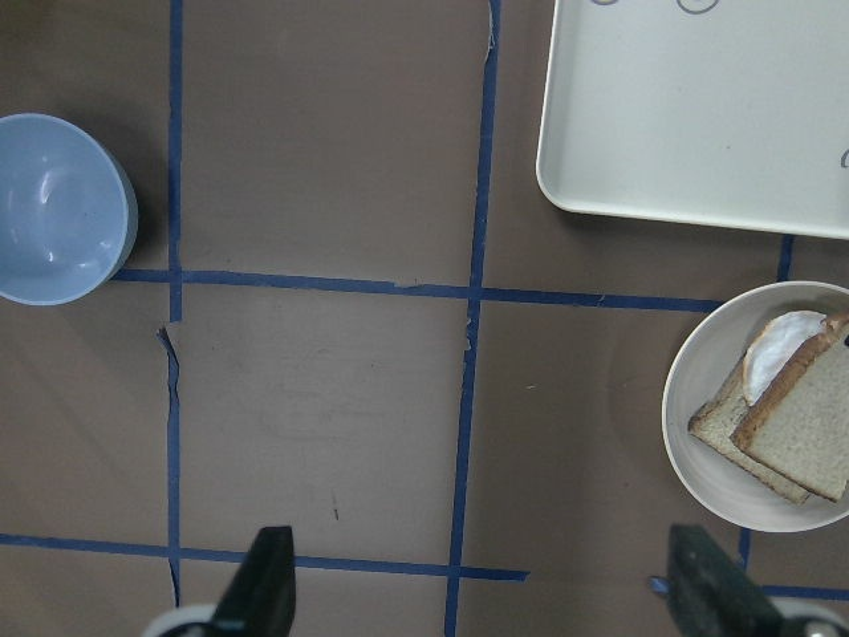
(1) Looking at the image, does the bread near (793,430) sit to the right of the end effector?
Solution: Yes.
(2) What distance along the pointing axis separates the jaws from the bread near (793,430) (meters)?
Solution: 0.291 m.
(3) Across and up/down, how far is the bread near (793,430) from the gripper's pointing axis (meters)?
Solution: 0.256 m right / 0.057 m down.
